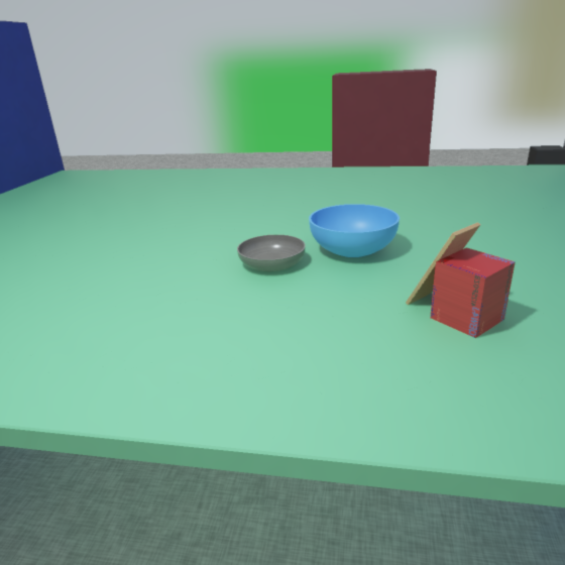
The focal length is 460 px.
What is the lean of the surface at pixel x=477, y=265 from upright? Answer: 90 deg
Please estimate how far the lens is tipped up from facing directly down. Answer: 64 deg
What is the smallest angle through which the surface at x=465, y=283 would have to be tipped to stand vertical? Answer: 0 deg
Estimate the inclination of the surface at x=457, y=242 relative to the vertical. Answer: 26 deg
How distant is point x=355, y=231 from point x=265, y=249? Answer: 17.5 cm
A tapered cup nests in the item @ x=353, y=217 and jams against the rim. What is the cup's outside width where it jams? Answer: 14.7 cm
